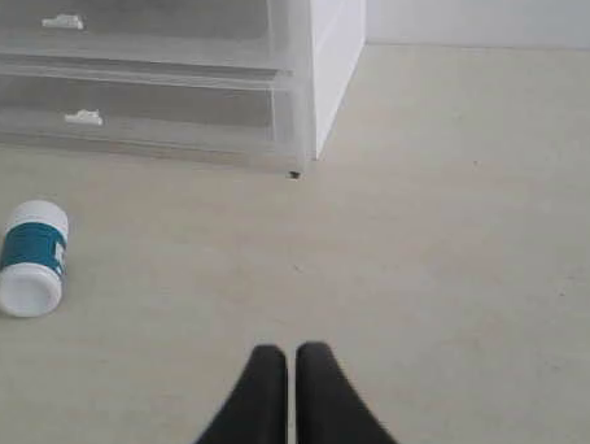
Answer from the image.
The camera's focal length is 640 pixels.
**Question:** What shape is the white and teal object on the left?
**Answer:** It is roughly cylindrical.

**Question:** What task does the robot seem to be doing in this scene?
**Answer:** It seems to be getting ready to pick up the item lying on the left.

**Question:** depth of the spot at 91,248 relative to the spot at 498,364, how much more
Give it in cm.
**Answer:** approx. 8.9 cm

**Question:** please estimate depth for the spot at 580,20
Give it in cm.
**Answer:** approx. 59.9 cm

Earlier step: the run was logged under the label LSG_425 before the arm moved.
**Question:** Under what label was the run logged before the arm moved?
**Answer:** The label LSG_425

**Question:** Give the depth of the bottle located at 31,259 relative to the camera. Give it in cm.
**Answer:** approx. 36.1 cm

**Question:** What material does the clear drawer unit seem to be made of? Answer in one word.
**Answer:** Plastic

